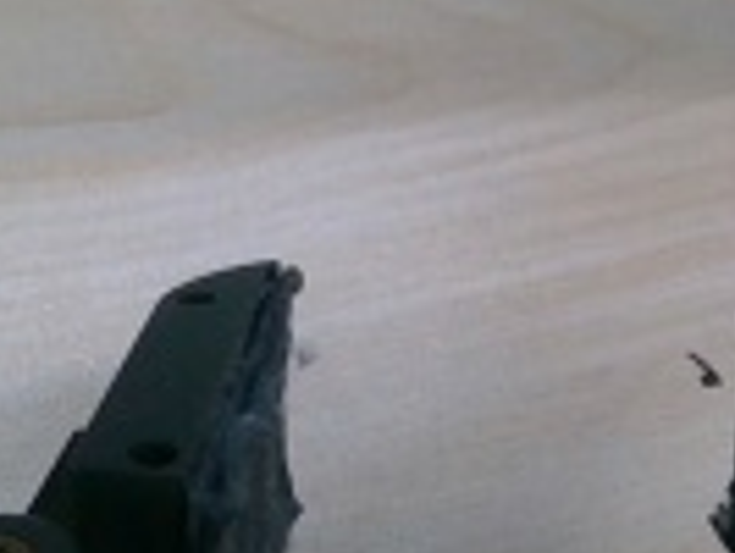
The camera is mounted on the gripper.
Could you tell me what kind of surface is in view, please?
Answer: It is a light-coloured surface with a visible wood grain.
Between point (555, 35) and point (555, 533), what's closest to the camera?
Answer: point (555, 533)
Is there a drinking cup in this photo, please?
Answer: No, there is no drinking cup in view.
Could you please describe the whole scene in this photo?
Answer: The photo is a blurry close view of a pale surface with wood grain. A dark gripper finger with a rough, worn-looking inner side reaches in from the lower left, and part of another dark object shows at the lower right edge. A small, dark, curved piece lies on the surface towards the right.
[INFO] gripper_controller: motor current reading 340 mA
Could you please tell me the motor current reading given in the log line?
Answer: The motor current reading in the log line is 340 mA.
